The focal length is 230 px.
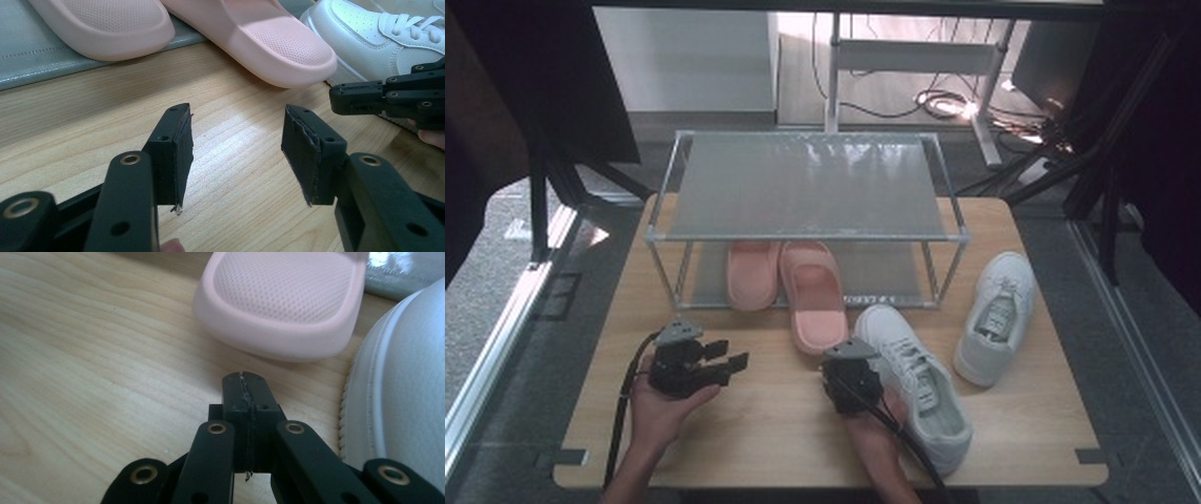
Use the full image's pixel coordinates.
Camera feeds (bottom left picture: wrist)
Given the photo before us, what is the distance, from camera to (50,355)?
0.493ft

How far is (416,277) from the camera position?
0.176 m

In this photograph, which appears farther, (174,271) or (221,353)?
(174,271)

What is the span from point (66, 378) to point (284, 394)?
134 millimetres

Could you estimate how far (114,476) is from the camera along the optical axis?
4.50 inches

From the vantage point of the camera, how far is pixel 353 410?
4.41 inches

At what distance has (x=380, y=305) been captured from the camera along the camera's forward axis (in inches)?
6.57

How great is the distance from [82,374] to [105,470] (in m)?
0.063

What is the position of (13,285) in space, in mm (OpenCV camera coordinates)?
(-168, -74, 183)

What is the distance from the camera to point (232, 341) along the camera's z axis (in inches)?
4.32

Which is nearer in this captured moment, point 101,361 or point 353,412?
point 353,412

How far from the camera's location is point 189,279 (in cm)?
18.4

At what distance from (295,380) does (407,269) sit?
14.3 centimetres

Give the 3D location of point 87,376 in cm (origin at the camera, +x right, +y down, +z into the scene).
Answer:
(-8.4, -0.1, 14.2)

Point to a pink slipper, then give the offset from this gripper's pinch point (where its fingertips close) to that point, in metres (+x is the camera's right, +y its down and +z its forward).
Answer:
(284,303), offset (0.020, -0.041, -0.006)

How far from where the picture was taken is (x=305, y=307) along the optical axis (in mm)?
106

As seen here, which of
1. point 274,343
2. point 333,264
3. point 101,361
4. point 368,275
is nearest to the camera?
point 274,343

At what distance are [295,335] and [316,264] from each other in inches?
2.00
